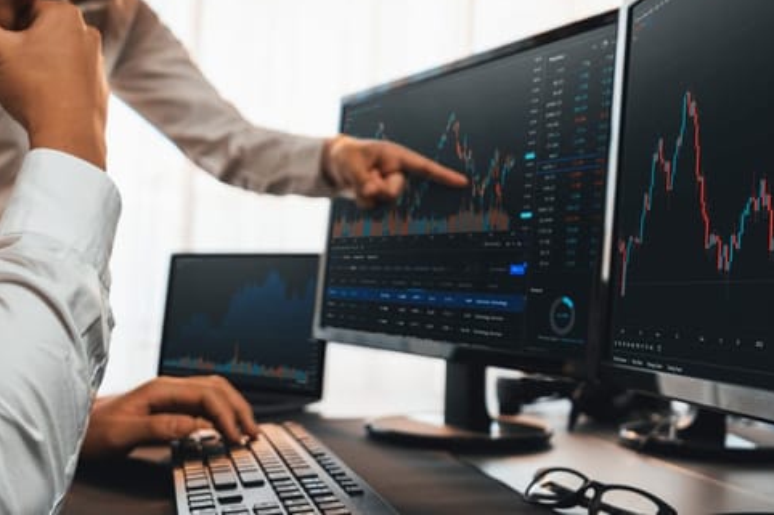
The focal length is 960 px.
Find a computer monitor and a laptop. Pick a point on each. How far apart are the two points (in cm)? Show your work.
Computer monitor: at (487, 227), depth ~ 101.0 cm
Laptop: at (246, 326), depth ~ 141.0 cm
Offset across the image ~ 33.2 cm
Depth offset = 141.0 - 101.0 = 40.0 cm
Distance = sqrt(offset across the image**2 + depth offset**2) = sqrt(33.2**2 + 40.0**2) = 52.0 cm
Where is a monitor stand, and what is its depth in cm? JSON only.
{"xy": [710, 440], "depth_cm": 108.5}
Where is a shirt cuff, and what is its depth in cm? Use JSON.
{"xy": [65, 204], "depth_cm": 70.4}
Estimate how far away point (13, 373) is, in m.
0.62
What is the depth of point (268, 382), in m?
1.36
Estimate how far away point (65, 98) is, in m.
0.76
